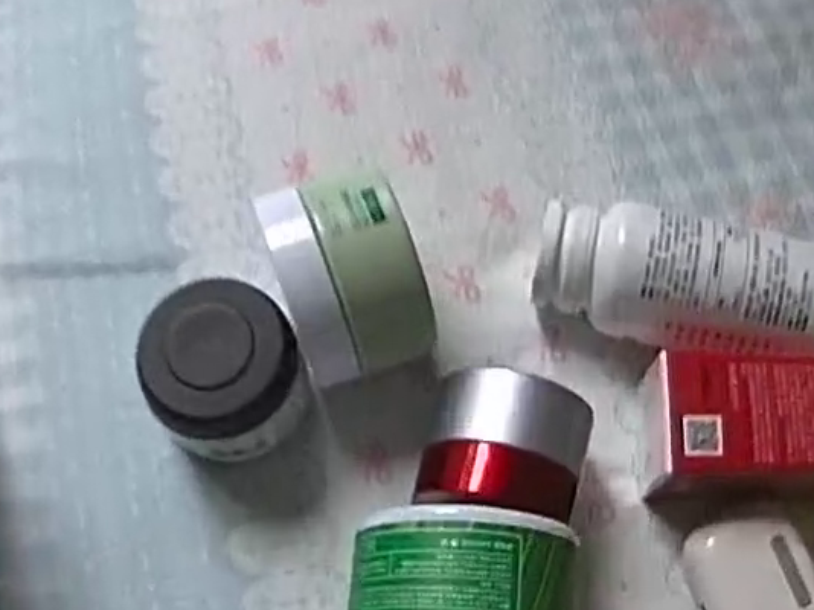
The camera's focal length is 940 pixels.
Input: For grasp planning: is the width of the pale green jar at (x=354, y=278) less than 82 mm? Write 1 for yes and 0 for no.
Output: 1
Input: Assuming the white bottle stays put, should the silver lid be carried down or up in the picture to reach it?
Output: up
Input: When the white bottle is moved to the dark-lidded jar at (x=215, y=368), does it go right or left in the photo?
Output: left
Input: In the photo, is the dark-lidded jar at (x=215, y=368) right or left of the pale green jar at (x=354, y=278)?
Output: left
Input: Toward which side of the frame must the white bottle be moved to get to the silver lid? Say left or right.
Output: left
